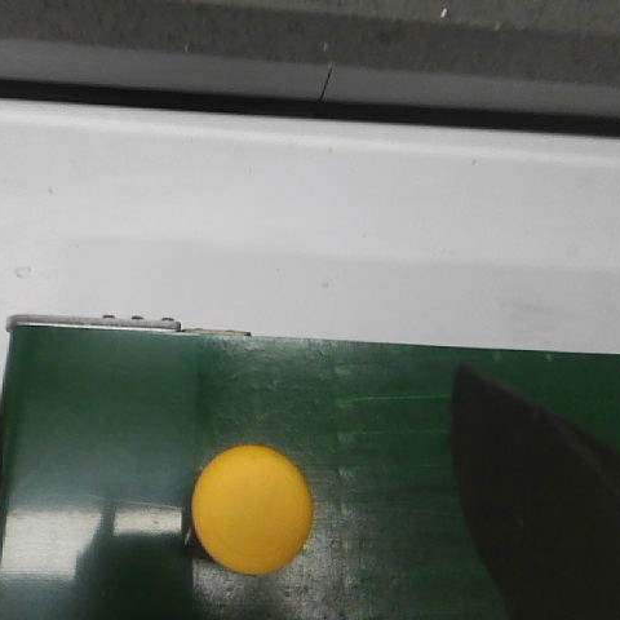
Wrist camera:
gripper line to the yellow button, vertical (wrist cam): 2.4 inches down
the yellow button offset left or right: 0.4 inches to the right
